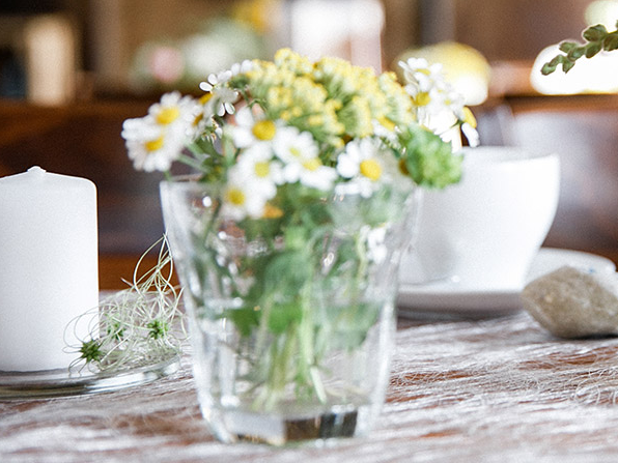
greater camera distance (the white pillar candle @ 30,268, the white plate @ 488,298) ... white plate
